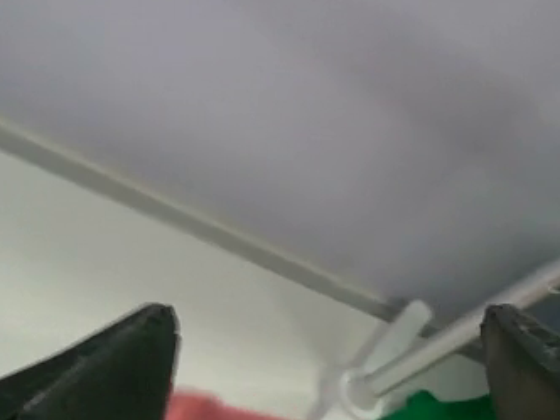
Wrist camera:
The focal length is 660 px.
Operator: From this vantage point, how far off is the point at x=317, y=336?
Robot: 0.687 m
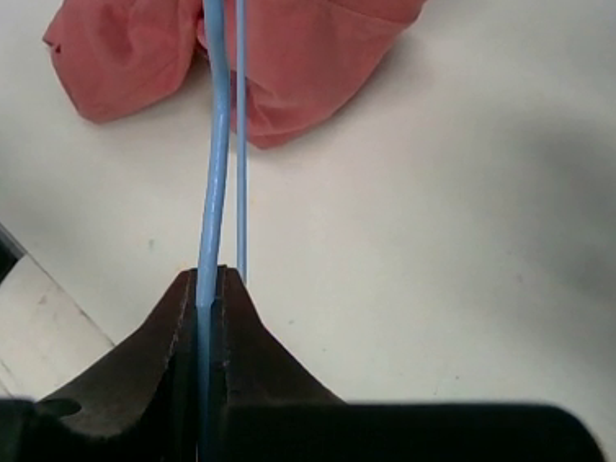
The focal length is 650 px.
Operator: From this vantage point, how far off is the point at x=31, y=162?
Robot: 0.555 m
